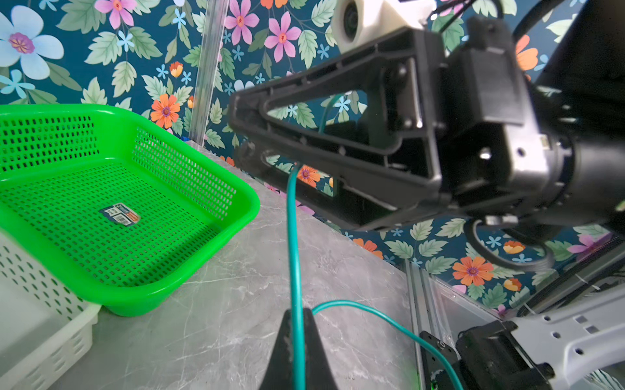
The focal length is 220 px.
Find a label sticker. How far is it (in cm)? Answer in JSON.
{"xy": [118, 213], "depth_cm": 37.0}
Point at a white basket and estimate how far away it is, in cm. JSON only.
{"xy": [46, 318], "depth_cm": 23.5}
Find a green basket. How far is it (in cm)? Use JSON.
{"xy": [85, 157], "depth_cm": 41.8}
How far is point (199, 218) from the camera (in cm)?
43.8
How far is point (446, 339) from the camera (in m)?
0.45
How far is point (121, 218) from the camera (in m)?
0.36
